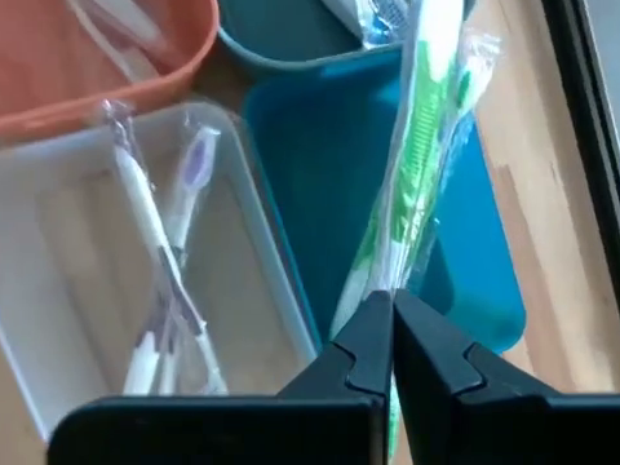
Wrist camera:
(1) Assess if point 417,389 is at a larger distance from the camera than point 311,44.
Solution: no
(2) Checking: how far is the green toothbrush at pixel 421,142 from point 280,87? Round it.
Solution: ~4 inches
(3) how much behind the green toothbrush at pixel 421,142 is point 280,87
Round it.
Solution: ~3 inches
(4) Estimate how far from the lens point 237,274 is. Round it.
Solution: ~11 inches
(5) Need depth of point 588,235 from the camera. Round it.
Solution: ~13 inches
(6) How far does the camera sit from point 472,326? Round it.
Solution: ~11 inches
